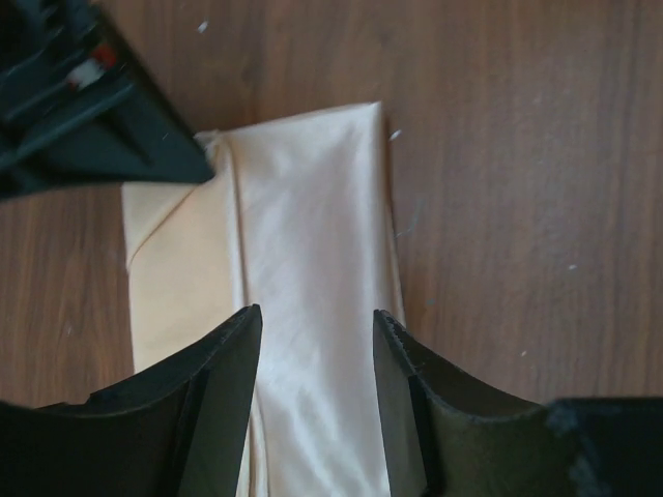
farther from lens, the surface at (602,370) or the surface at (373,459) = surface at (373,459)
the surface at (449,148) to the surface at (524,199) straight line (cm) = 5
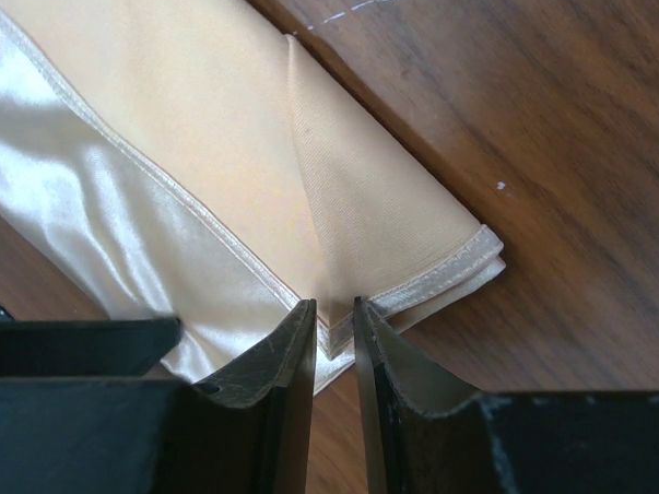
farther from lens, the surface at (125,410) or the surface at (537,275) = surface at (537,275)
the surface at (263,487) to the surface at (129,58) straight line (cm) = 15
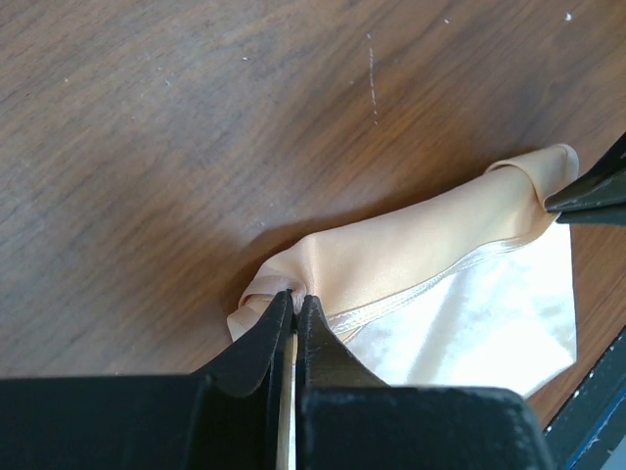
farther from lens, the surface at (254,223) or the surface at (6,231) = surface at (254,223)
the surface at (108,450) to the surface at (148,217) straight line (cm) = 15
